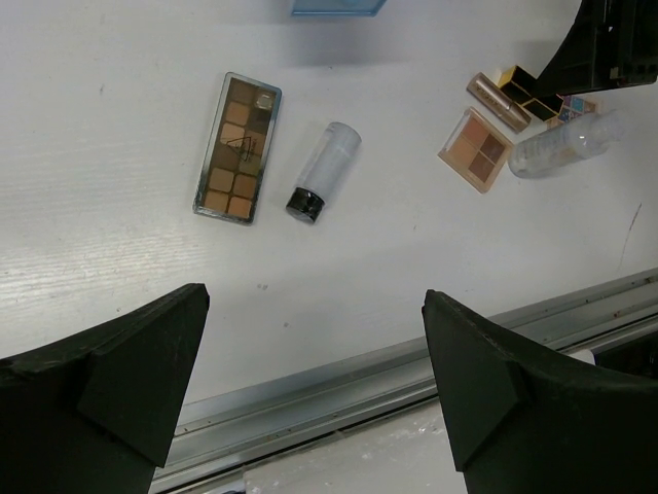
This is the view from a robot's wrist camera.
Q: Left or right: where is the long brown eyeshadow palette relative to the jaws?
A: left
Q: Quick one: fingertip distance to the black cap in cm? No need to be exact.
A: 21
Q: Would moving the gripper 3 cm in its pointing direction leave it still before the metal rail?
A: Yes.
